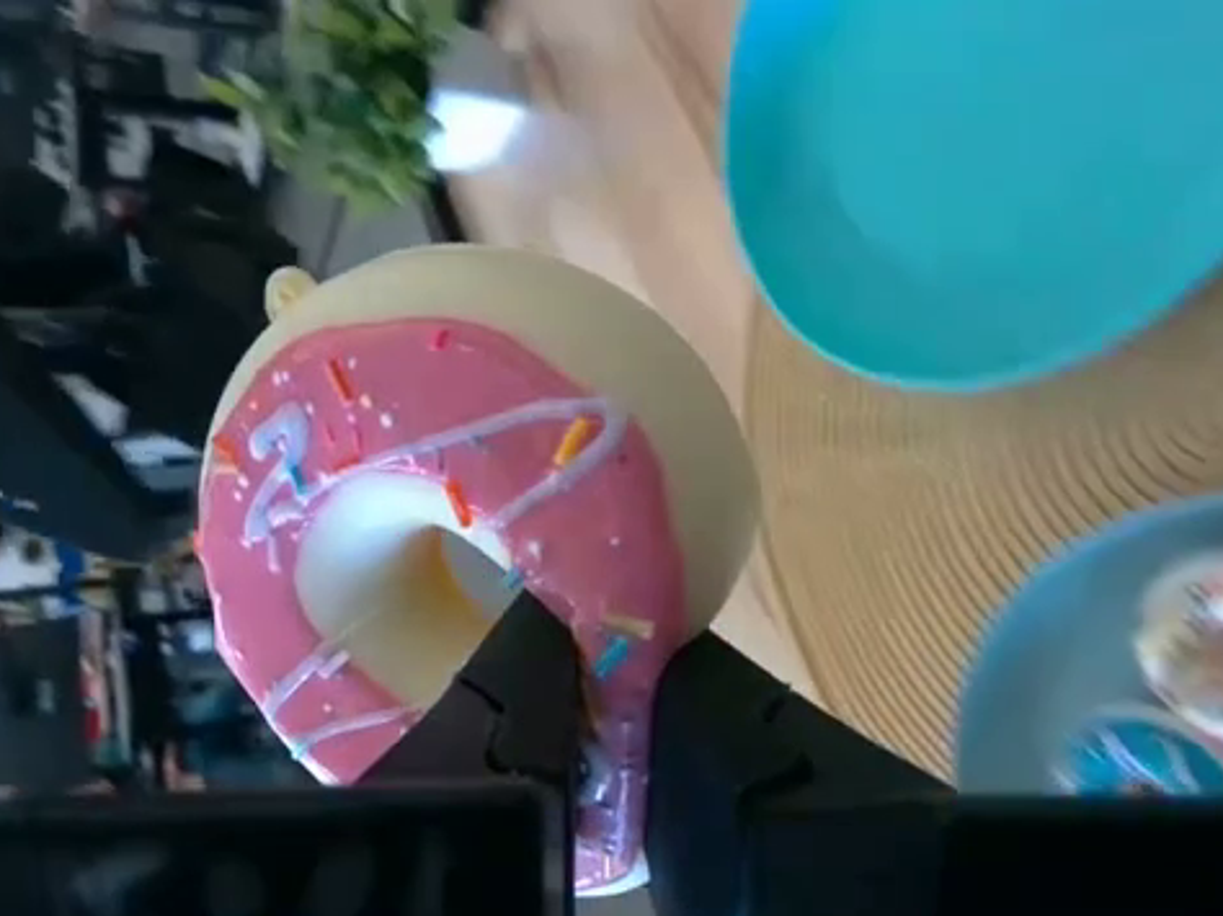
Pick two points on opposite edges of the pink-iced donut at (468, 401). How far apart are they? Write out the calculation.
Real size ~ 6.2 cm
Edge pixels: (210, 459), (705, 621)
Size in pixels = sqrt((705 - 210)**2 + (621 - 459)**2) = 521 px
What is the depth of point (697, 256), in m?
0.397
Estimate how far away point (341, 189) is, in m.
0.551
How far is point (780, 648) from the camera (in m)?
0.369
